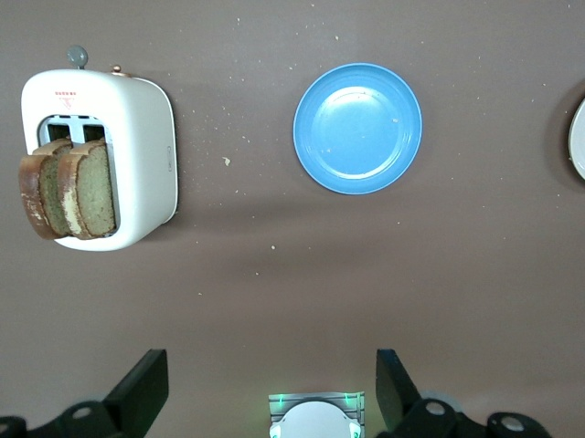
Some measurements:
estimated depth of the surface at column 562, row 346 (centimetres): 68.3
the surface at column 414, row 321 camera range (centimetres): 66.8
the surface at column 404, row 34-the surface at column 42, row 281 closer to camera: surface at column 404, row 34
